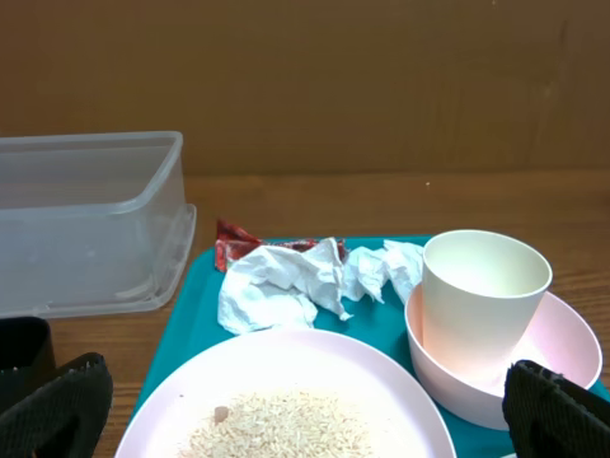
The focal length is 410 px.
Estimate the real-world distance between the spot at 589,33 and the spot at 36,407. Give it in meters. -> That's roughly 0.668 m.
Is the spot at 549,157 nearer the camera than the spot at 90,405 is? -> no
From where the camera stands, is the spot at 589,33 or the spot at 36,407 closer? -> The spot at 36,407 is closer.
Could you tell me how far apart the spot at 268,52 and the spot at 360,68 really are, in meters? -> About 0.120 m apart.
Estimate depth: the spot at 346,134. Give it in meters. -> 0.585 m, roughly.
